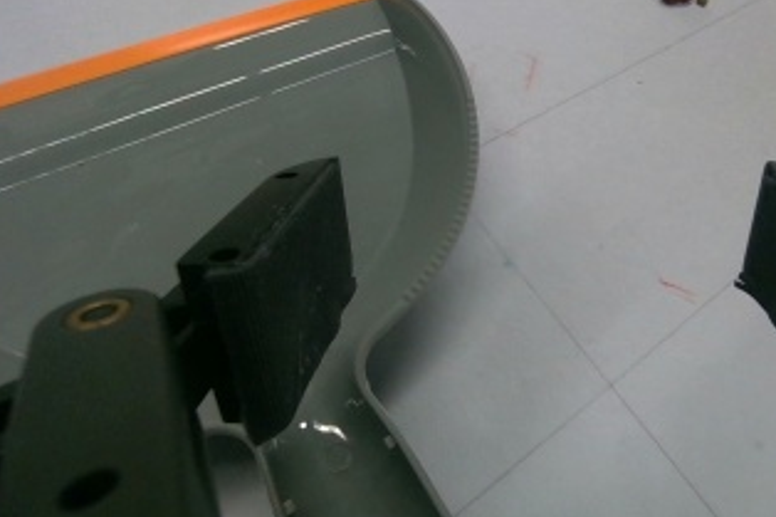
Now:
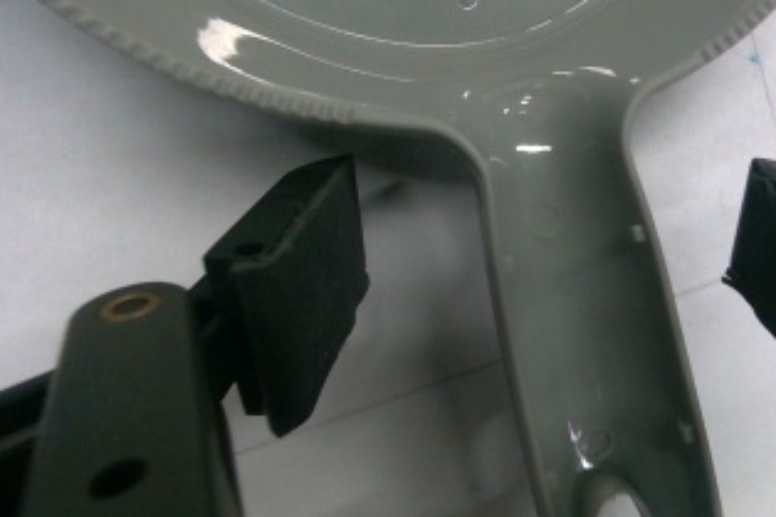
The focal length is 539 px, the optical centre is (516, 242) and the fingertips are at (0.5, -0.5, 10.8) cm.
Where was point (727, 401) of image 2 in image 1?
out of view
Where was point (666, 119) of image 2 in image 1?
[452, 334]
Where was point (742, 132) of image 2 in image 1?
[518, 318]
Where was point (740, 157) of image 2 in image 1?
[523, 338]
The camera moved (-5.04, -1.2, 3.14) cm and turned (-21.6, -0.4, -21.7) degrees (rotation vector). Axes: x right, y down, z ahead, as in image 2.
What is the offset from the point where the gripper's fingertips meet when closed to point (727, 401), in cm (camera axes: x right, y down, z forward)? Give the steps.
In image 1: out of view, so can't triangulate
Estimated depth ≈ 12.8 cm
Right of the camera = (x - centre x) * depth / focal length = (727 - 516) * 12.8 / 539 = 5.0 cm
Down from the camera = (y - centre y) * depth / focal length = (401 - 242) * 12.8 / 539 = 3.8 cm
From the fingertips = (right, down, depth) - fingertips = (5.0, 3.8, 12.8) - (0.5, -0.5, 10.8) = (4.5, 4.3, 2.0) cm
Between the fingers? no
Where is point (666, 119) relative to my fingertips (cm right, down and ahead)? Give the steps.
In image 1: (452, 334)
Lens distortion: small
Corrected for the turn = (452, 334) rotated by (21.6, 0.4, 21.7) degrees = (464, 103)
Disparity in x = 464 - 666 = -202 px
Pixels from centre = 464 - 516 = -52 px
Depth = (focal length * move right - pixels from centre * move ahead) / disparity = (539 * (-5.04) - (-52) * 3.14) / (-202) = (-2716.56 - (-163.28)) / (-202) = -2553.28 / (-202) = 12.6 cm
Right of the camera = (x - centre x) * depth / focal length = (666 - 516) * 12.6 / 539 = 3.5 cm
Down from the camera = (y - centre y) * depth / focal length = (119 - 242) * 12.6 / 539 = -2.9 cm
From the fingertips = (right, down, depth) - fingertips = (3.5, -2.9, 12.6) - (0.5, -0.5, 10.8) = (3.0, -2.4, 1.8) cm
Between the fingers? no
